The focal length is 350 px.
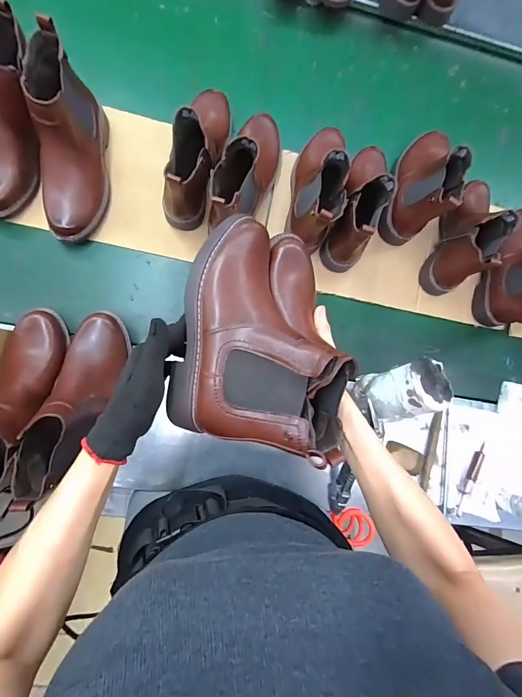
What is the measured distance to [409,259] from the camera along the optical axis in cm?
70.0

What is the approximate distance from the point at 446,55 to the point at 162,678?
110.0cm

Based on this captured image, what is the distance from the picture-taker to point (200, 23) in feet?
2.316

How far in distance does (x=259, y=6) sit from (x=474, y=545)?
4.279ft

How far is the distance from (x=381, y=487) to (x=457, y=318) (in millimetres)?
481

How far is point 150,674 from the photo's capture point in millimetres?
184

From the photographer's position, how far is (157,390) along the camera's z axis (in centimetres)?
35.1

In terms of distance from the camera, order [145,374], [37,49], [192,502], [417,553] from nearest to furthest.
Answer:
1. [145,374]
2. [417,553]
3. [192,502]
4. [37,49]

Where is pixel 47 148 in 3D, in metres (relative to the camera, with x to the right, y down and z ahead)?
(-0.328, -0.306, 0.534)

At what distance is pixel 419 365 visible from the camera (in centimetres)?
52.2

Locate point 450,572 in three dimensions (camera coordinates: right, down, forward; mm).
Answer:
(182, 214, 339)

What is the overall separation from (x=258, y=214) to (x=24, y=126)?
389mm

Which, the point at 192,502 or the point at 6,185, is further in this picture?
the point at 6,185

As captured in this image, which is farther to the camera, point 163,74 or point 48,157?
point 163,74

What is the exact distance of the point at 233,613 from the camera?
0.212 meters

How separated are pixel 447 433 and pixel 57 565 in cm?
62.8

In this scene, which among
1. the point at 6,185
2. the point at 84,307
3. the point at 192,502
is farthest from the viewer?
the point at 84,307

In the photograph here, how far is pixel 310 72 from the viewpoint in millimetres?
721

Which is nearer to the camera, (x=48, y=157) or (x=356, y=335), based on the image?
(x=48, y=157)

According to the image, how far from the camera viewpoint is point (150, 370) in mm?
326

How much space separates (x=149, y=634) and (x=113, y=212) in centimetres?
62.4

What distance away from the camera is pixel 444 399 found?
516 millimetres

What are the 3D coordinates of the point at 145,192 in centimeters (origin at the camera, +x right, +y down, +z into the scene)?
(-21.3, -28.9, 64.6)
